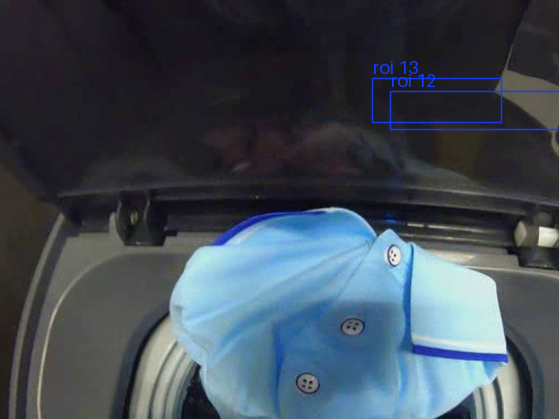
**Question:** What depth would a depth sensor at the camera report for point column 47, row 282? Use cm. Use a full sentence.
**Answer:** From where the picture was taken, point column 47, row 282 is about 24.8 centimetres away.

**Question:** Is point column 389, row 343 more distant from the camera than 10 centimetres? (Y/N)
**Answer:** Y

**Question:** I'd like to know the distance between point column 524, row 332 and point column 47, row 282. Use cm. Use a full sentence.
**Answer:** The real-world distance between point column 524, row 332 and point column 47, row 282 is approximately 35.3 centimetres.

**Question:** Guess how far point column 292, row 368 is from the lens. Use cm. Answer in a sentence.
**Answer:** The camera's distance to point column 292, row 368 comes out to 13.8 centimetres.

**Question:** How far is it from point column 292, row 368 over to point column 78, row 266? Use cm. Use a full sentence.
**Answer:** In the real scene, point column 292, row 368 and point column 78, row 266 are separated by 20.4 centimetres, point to point.

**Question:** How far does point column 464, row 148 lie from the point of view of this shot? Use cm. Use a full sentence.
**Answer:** In this image, the depth of point column 464, row 148 is roughly 17.2 centimetres.

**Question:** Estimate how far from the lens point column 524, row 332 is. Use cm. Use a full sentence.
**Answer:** Along the camera's viewing axis, point column 524, row 332 is 17.5 centimetres out.

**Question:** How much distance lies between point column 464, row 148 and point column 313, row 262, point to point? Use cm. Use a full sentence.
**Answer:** The estimated distance from point column 313, row 262 to point column 464, row 148 is 10.6 centimetres.

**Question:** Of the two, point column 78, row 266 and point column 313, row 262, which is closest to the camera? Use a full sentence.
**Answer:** Comparing point column 78, row 266 with point column 313, row 262, the nearer to the camera is point column 313, row 262.

